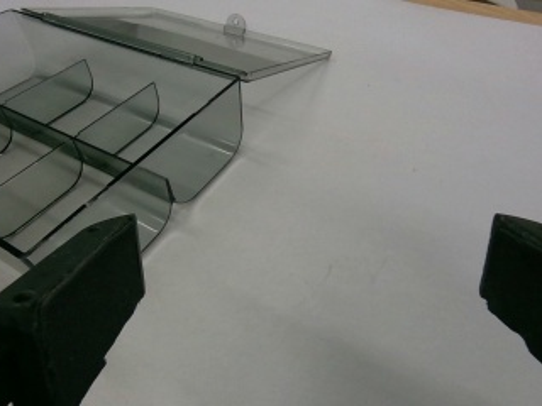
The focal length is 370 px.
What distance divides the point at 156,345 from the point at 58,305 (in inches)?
3.42

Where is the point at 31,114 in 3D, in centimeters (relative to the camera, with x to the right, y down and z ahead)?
(-14.6, -5.4, 22.5)

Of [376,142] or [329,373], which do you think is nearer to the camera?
[329,373]

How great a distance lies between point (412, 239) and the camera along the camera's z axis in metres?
0.168

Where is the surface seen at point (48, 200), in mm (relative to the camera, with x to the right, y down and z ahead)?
(-112, -1, 186)

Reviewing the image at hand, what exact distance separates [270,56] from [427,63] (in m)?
0.120

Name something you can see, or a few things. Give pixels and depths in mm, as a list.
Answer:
- box (80, 159): 193 mm

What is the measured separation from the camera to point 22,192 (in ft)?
0.624

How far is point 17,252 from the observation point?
100mm

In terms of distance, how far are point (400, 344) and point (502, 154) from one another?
0.443 feet

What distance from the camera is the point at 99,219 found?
134 millimetres

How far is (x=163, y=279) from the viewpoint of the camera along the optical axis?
156 millimetres

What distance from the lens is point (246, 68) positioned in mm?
274

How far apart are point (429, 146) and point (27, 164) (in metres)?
0.226

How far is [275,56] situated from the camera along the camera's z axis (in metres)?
0.286

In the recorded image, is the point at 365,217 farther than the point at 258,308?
Yes

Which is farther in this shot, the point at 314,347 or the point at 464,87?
the point at 464,87

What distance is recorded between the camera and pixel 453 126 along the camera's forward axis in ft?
0.733
